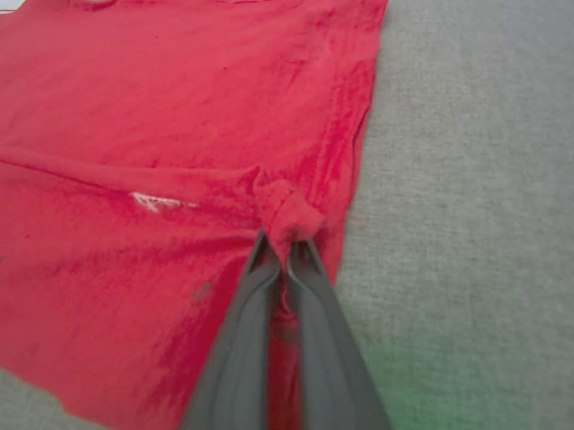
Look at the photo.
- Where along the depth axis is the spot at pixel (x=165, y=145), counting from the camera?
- approximately 13.0 centimeters
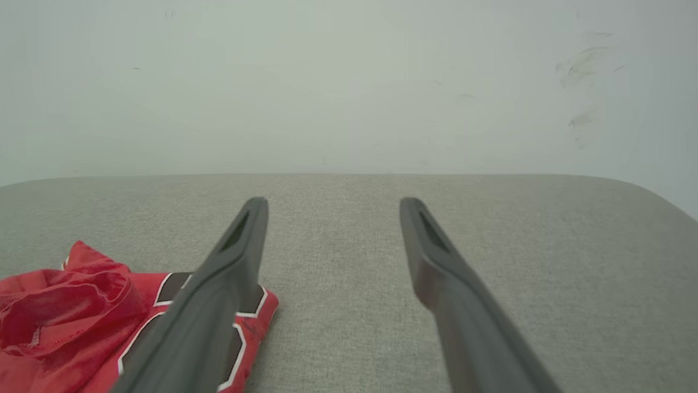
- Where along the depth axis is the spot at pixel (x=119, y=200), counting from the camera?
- approximately 45.3 centimeters
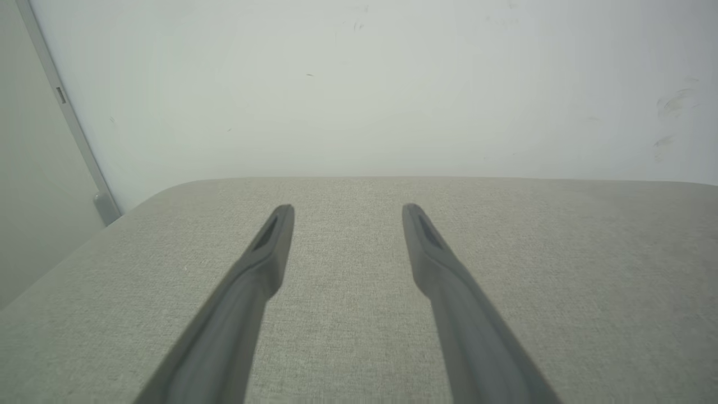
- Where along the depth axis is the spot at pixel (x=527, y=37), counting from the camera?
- approximately 55.3 centimeters
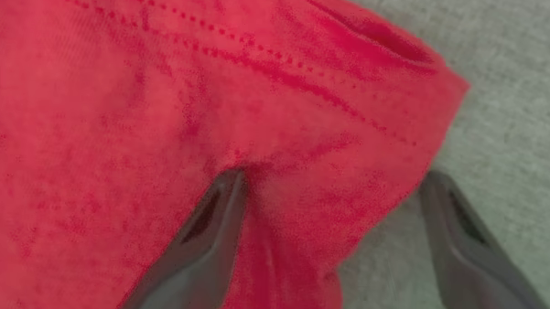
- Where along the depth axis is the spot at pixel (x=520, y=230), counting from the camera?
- approximately 9.4 centimeters
